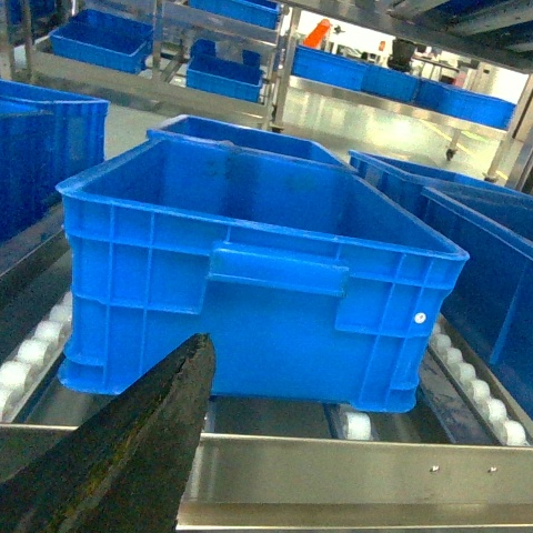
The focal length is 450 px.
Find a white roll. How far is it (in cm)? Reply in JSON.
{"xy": [36, 352], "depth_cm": 39.8}
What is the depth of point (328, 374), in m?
0.399
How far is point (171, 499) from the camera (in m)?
0.082
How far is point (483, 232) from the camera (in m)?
0.617
